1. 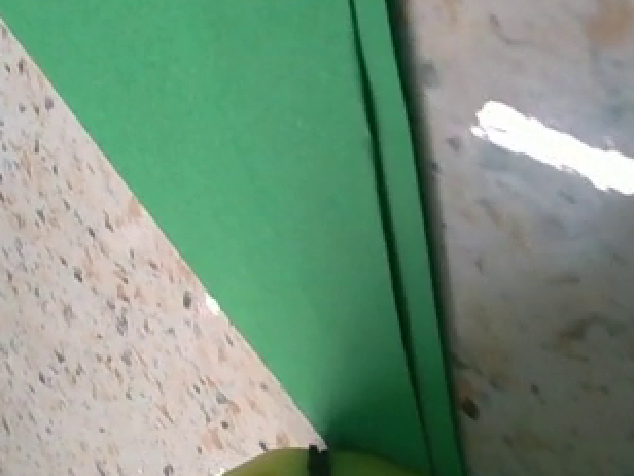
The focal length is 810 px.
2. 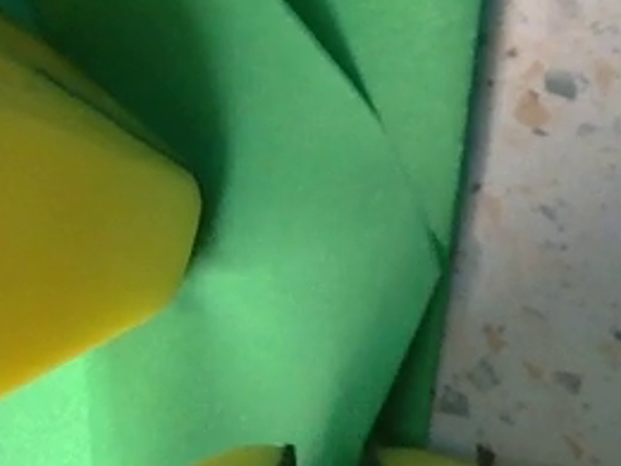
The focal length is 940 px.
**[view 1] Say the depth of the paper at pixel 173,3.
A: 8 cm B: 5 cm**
A

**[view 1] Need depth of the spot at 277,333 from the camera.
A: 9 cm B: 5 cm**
A

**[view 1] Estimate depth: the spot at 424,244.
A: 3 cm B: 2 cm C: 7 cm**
C

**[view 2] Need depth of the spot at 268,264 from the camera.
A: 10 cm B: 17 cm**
A

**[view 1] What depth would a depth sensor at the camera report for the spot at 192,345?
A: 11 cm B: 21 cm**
A

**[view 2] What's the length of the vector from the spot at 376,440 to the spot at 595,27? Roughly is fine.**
4 cm

